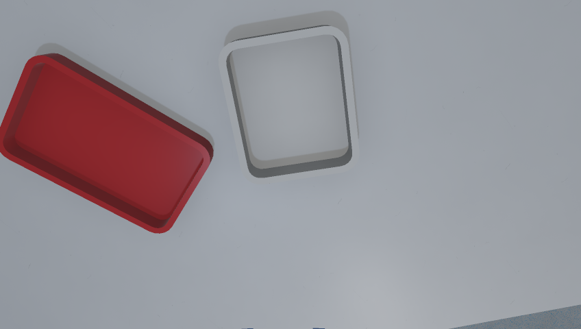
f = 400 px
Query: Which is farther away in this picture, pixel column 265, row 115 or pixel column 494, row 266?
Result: pixel column 494, row 266
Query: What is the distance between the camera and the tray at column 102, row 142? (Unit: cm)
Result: 37.4
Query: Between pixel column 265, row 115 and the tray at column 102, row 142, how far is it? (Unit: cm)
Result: 15.4
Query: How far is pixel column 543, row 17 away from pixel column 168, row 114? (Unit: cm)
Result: 33.9
